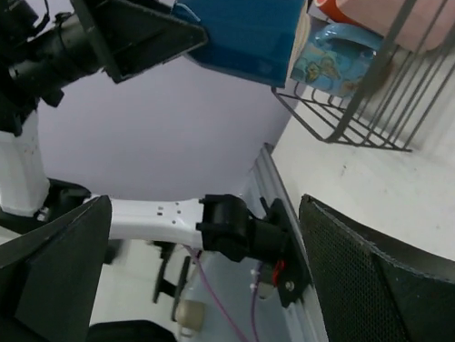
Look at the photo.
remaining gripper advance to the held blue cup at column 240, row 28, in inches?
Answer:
about 7.0 in
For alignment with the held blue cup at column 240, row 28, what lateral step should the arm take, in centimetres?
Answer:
2.9 cm to the right
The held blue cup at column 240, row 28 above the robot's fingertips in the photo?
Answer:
yes
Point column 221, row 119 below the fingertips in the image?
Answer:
no
